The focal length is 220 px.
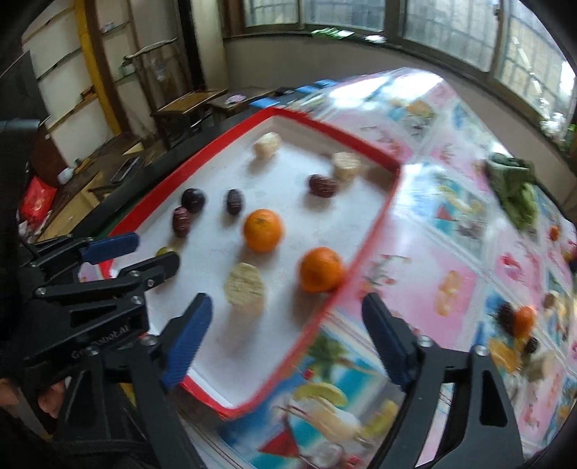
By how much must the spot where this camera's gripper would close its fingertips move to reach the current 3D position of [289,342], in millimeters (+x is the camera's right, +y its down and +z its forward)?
(1, 42, 24)

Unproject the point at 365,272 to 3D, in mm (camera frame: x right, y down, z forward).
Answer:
(71, 31, 187)

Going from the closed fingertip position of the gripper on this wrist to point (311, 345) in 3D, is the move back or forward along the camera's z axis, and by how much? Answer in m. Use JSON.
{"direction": "forward", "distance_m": 0.025}

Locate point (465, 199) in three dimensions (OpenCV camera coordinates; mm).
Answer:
(252, -54, 234)

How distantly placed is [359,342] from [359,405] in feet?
0.169

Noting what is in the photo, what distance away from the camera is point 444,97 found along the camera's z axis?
1.051ft

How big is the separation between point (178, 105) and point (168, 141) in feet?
1.149

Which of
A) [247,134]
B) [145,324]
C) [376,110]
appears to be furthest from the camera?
[376,110]

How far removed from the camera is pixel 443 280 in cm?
17.5

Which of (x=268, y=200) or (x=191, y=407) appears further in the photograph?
(x=268, y=200)

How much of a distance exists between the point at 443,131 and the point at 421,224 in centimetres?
24.6

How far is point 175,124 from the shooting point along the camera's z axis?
1288 millimetres

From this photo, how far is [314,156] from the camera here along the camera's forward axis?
0.856 ft

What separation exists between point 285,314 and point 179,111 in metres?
1.410

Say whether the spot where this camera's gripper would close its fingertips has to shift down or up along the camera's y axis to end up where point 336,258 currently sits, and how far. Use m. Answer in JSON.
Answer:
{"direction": "up", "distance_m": 0.022}

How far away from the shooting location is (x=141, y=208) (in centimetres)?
19.7

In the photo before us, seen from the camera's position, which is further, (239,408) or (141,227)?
(141,227)

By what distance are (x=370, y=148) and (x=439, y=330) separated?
0.213 meters

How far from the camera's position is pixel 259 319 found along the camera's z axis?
0.535 feet

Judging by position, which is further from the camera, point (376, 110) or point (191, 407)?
point (376, 110)

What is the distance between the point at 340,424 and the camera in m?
0.116

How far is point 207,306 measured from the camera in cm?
10.2

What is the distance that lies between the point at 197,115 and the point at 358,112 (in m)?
1.261

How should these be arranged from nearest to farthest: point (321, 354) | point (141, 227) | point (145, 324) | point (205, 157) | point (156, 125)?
point (145, 324)
point (321, 354)
point (141, 227)
point (205, 157)
point (156, 125)

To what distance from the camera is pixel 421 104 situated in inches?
12.04

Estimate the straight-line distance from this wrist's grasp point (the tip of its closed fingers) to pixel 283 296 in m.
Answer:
0.045

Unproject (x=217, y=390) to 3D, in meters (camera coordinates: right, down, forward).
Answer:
(-0.052, 0.114, 0.132)
